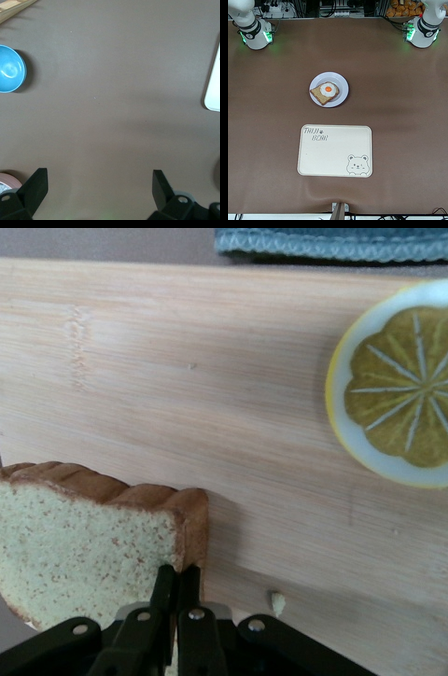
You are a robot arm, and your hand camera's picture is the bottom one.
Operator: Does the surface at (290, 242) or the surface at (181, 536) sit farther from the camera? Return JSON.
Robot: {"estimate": "surface at (181, 536)"}
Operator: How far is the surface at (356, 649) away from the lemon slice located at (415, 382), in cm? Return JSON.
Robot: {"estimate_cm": 10.8}
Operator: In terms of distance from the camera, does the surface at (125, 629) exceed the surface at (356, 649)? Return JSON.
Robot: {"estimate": false}
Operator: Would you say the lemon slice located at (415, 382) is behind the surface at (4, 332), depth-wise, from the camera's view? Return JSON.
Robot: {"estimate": false}
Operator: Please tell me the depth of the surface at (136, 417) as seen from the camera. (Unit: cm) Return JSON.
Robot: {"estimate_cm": 15.4}
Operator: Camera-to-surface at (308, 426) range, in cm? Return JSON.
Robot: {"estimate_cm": 12.6}
